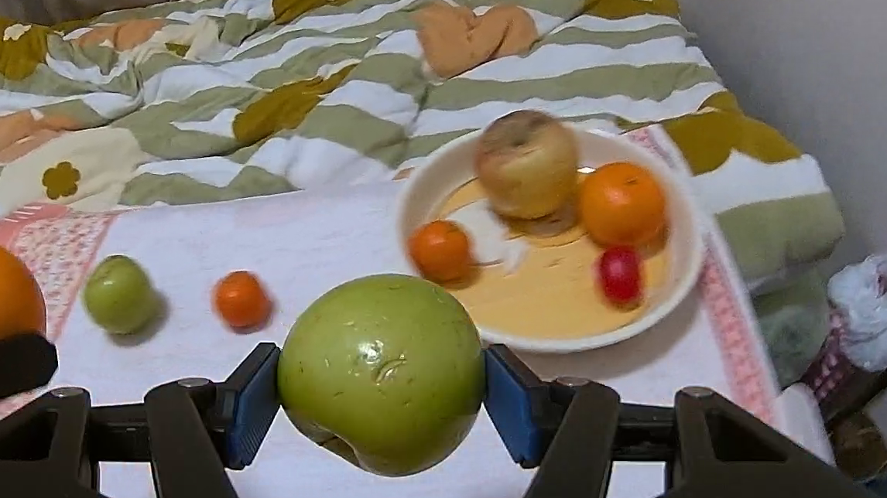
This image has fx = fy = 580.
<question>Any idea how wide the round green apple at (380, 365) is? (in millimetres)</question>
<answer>45 mm</answer>
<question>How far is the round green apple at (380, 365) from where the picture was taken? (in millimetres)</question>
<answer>114 mm</answer>
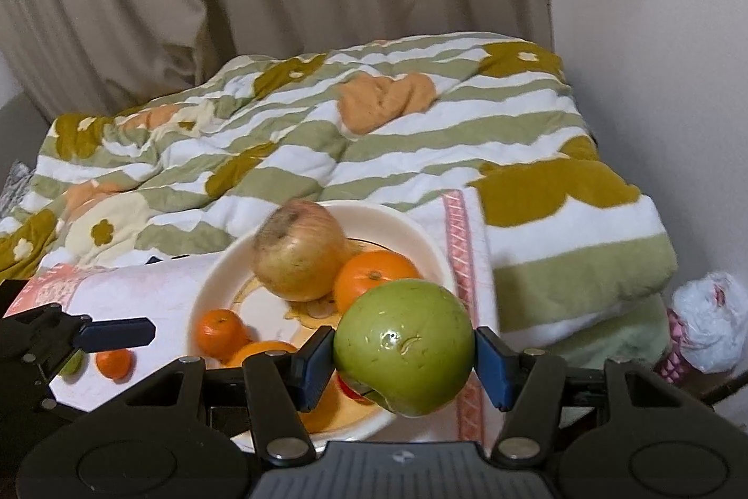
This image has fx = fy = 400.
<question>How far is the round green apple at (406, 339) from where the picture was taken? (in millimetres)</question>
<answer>115 mm</answer>
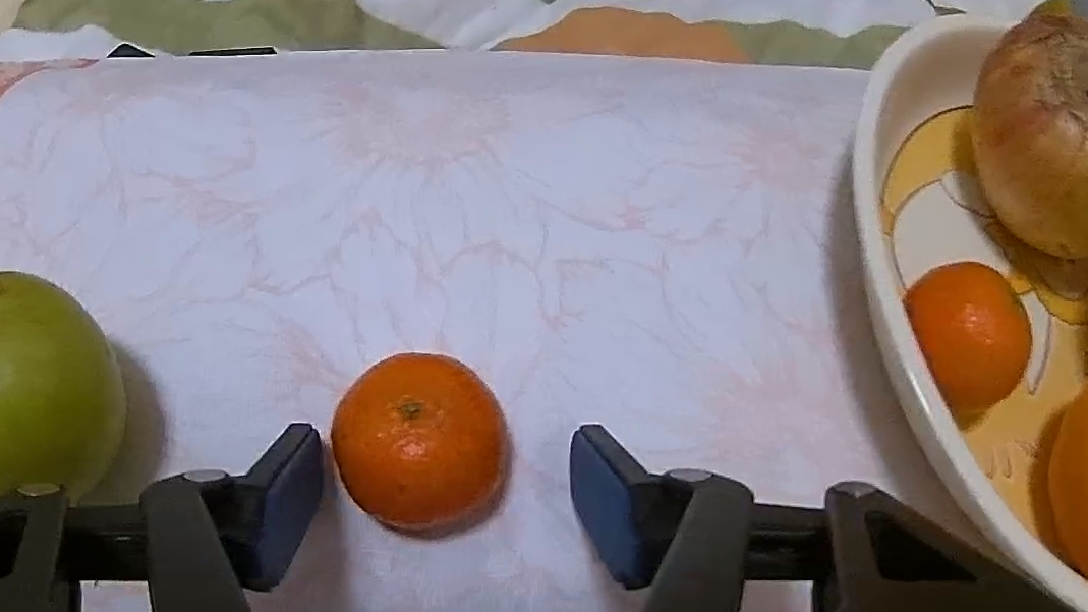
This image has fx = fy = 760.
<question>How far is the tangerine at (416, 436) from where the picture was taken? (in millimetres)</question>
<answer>140 mm</answer>
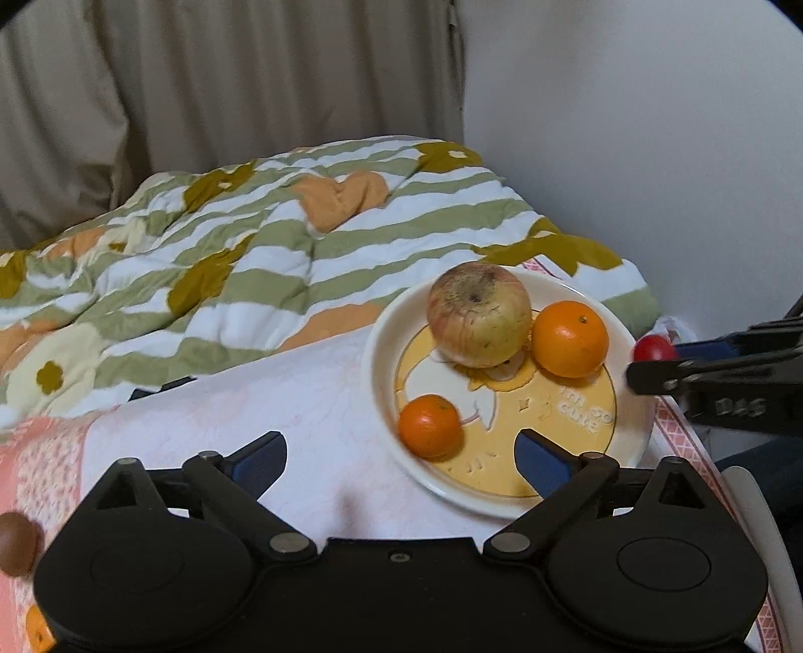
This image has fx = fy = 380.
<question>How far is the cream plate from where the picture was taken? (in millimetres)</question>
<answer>267 mm</answer>
